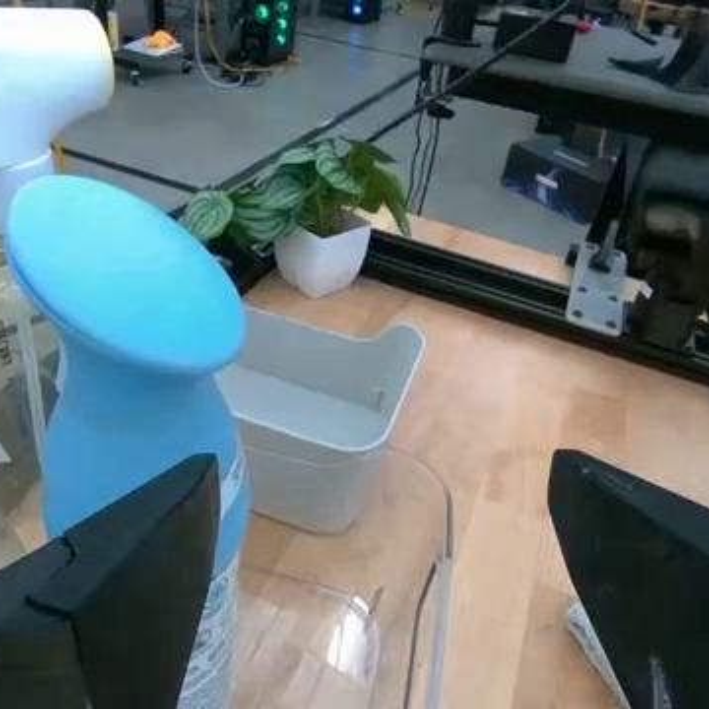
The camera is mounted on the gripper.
Question: Move the end effector until it points at the blue-topped bottle @ column 125, row 296 — how far in each direction, sideways and vertical? Give it in inches. Round it.
Answer: 2 inches left, 1 inch up

Question: Along the viewing direction, how far away is the blue-topped bottle @ column 125, row 296? Give it in inches. Round it.
Answer: about 5 inches

